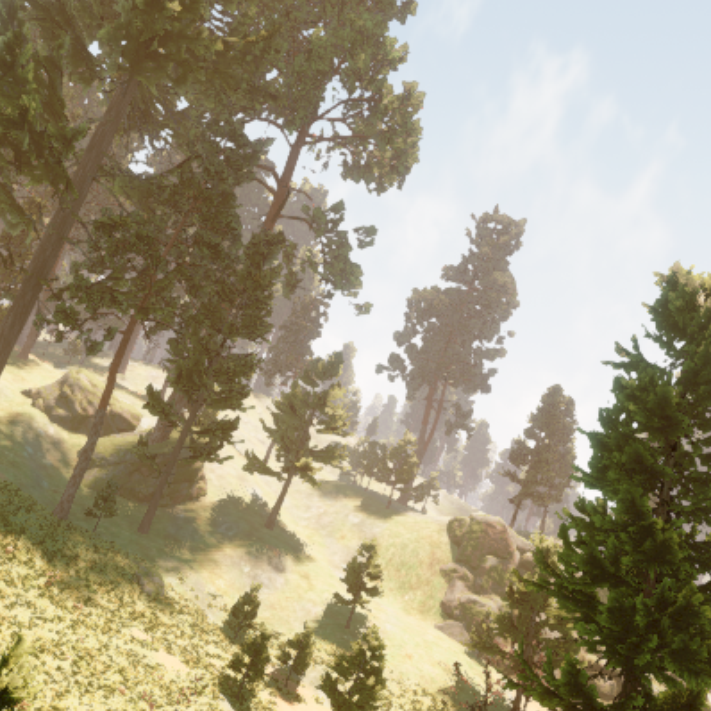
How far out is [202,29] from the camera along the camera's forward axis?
38.2 metres

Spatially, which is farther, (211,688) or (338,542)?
(338,542)

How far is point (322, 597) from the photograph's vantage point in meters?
40.9

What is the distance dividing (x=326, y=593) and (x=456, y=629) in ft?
39.0

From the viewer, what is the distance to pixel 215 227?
1613 inches

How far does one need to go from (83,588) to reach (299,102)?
119 ft

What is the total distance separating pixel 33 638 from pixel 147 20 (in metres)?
36.2

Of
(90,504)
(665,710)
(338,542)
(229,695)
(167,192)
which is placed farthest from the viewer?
(338,542)

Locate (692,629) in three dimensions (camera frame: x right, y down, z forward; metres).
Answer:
(9.10, 7.55, 16.02)

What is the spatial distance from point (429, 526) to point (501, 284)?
34.6 meters

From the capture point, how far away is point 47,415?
47.6m

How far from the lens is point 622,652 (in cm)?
1772

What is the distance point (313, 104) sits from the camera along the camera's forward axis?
4565 cm

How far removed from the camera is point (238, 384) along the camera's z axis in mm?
40241

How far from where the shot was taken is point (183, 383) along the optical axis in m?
40.1

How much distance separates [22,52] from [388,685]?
4165cm

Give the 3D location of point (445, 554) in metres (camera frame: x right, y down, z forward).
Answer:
(8.11, 18.46, 52.22)

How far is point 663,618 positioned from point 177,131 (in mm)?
46352

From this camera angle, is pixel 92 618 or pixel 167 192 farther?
pixel 167 192

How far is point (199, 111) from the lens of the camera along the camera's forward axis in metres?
48.1

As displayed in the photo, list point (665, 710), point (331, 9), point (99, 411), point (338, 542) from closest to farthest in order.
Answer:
point (665, 710)
point (99, 411)
point (331, 9)
point (338, 542)

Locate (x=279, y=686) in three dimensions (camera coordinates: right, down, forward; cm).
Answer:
(-419, 1824, 2977)

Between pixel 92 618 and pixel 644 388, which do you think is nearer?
pixel 644 388
